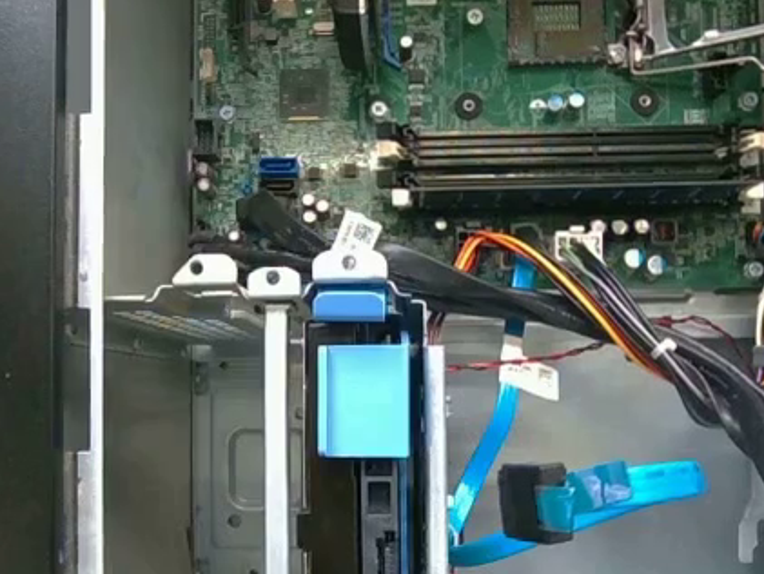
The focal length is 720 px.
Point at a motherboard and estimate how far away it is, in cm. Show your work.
Location: (425, 79)
Endpoints: (195, 107), (763, 107)
Size in the image = 763 − 195 = 568 px
True size ≈ 24.4 cm
Depth = focal length × true size ÷ size in the image = 720 × 24.4 ÷ 568 = 30.9 cm
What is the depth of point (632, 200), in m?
0.293
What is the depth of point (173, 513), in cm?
28.9
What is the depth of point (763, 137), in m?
0.284
